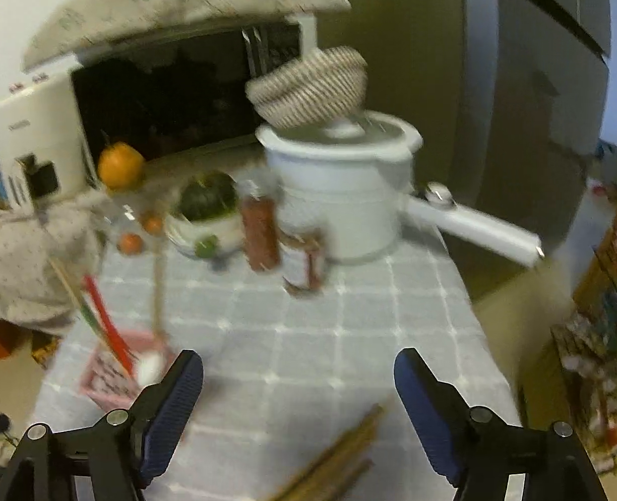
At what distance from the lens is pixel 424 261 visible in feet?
1.497

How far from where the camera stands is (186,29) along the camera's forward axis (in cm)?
41.8

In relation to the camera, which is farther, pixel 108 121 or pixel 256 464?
pixel 108 121

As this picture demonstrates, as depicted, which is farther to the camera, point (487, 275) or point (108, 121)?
point (487, 275)

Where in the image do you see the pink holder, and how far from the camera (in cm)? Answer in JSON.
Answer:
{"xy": [116, 372], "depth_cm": 24.7}

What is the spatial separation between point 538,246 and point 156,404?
0.419m

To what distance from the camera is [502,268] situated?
0.776 metres

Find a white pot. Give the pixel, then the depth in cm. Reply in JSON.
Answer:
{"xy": [337, 190], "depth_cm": 37.8}

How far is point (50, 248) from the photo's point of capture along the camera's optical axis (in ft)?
1.599

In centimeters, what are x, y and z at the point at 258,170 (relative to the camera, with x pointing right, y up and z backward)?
(-6.5, 10.6, -39.8)

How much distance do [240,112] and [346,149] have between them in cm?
30.6

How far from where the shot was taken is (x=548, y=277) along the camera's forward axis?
85.9 centimetres

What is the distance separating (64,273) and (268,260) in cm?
28.5

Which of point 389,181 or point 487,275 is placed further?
point 487,275

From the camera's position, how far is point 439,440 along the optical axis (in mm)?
68

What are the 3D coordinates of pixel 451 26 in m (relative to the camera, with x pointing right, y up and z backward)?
(0.246, 0.389, -0.390)

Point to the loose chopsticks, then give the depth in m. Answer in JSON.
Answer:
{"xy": [298, 488], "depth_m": 0.216}

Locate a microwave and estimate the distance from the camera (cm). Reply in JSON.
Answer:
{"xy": [177, 100], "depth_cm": 48.7}

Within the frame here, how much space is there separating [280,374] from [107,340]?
0.612 ft

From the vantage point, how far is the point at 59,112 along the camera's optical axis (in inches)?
17.49

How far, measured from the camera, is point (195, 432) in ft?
0.862
